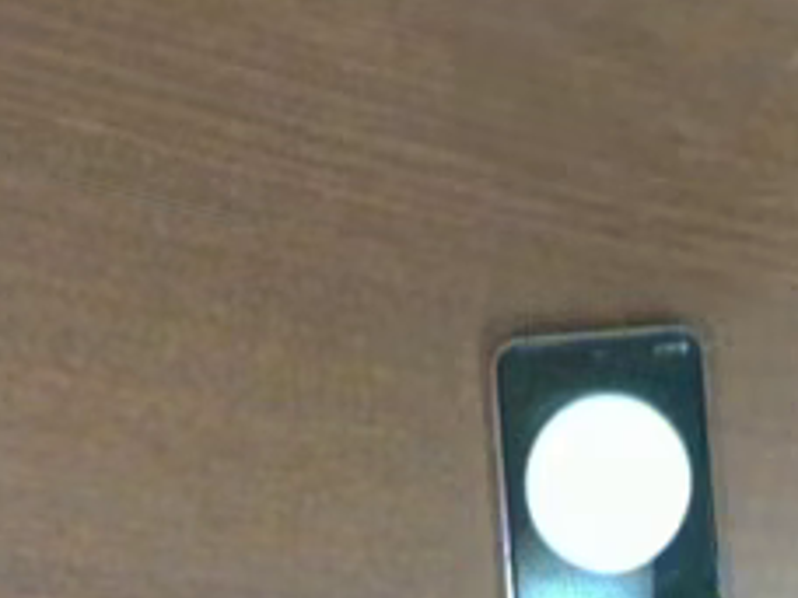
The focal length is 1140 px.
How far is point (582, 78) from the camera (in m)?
0.396
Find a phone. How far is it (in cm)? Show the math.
Pixel: (600, 393)
Endpoints: (505, 559), (714, 543)
Apparent size = sqrt((714 - 505)^2 + (559 - 543)^2) = 210 px
Real size ≈ 7.1 cm
Distance from the camera = focal length * real size / apparent size = 1140 * 7.1 / 210 = 38.5 cm
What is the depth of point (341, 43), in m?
0.382
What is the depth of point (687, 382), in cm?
38.0
